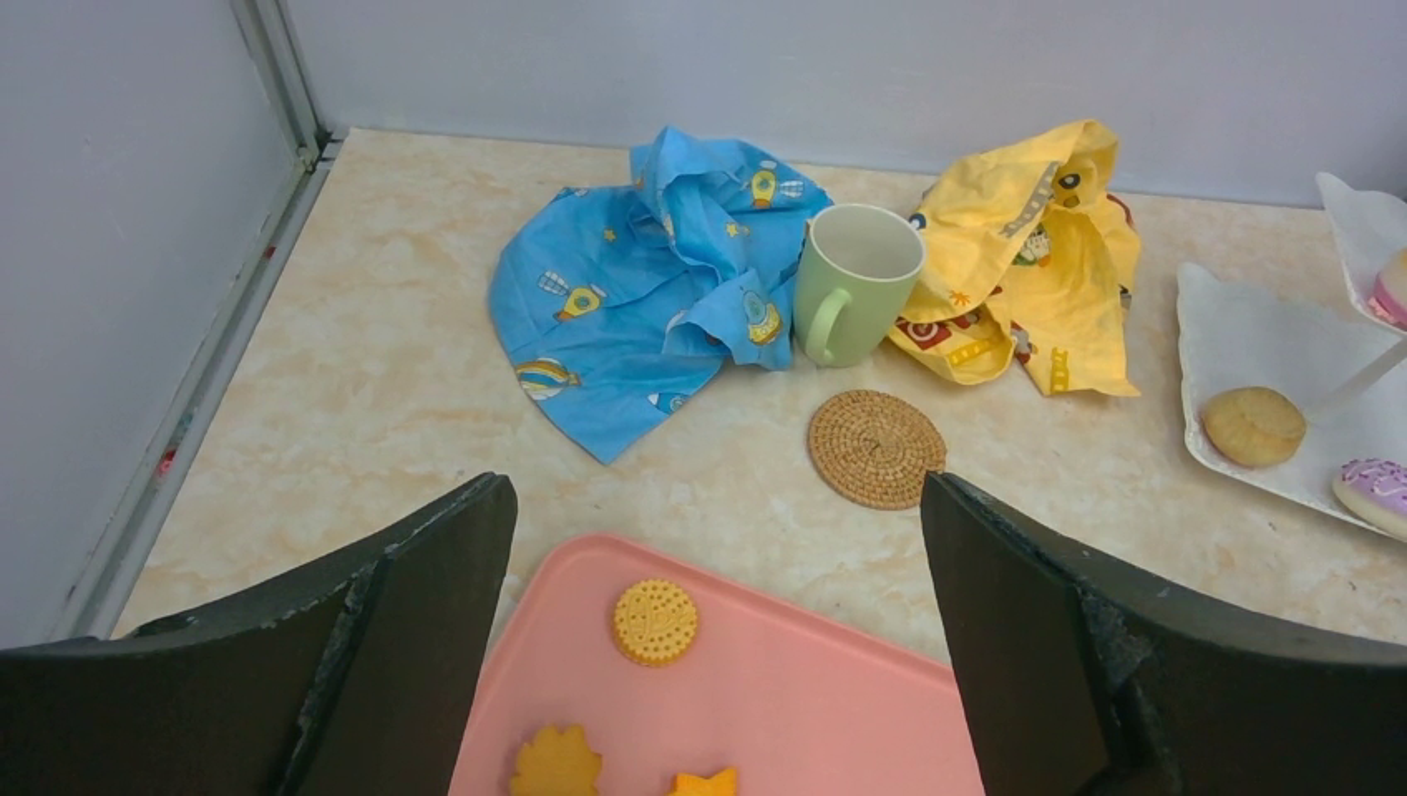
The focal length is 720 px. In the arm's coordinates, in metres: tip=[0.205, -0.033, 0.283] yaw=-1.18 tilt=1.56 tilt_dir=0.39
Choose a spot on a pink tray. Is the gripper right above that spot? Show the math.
Pink tray: at (793, 700)
Spot straight below the gripper: (649, 782)
Offset right in the image ≈ 0.076 m
Offset up in the image ≈ 0.043 m
Image right, in the arm's axes = (cos(yaw), sin(yaw)) = (cos(-1.18), sin(-1.18)) = (0.381, -0.925)
Image up, in the arm's axes = (-sin(yaw), cos(yaw)) = (0.925, 0.381)
Move = offset right × image right + offset up × image up = 0.076 × (0.381, -0.925) + 0.043 × (0.925, 0.381) = (0.069, -0.054) m
Goal = tip + move = (0.205, -0.033) + (0.069, -0.054) = (0.274, -0.087) m
Distance to move = √(0.069² + (-0.054)²) = 0.088 m
Lined up (within 0.02 m)? 0.088 ≥ 0.02, so no
